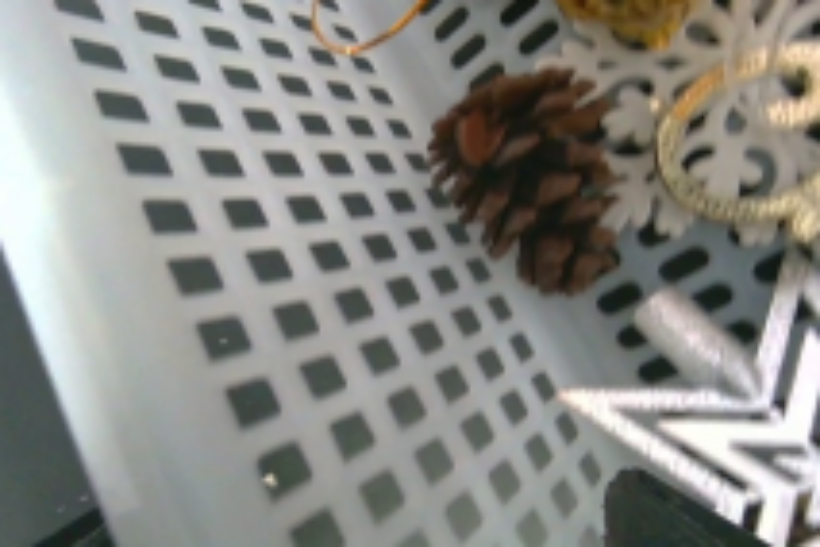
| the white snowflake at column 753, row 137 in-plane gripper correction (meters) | right by 0.077 / up by 0.057 |
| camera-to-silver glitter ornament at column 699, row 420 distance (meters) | 0.126 |
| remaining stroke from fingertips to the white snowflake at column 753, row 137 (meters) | 0.049 |
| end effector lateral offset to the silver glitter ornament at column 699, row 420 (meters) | right by 0.073 |
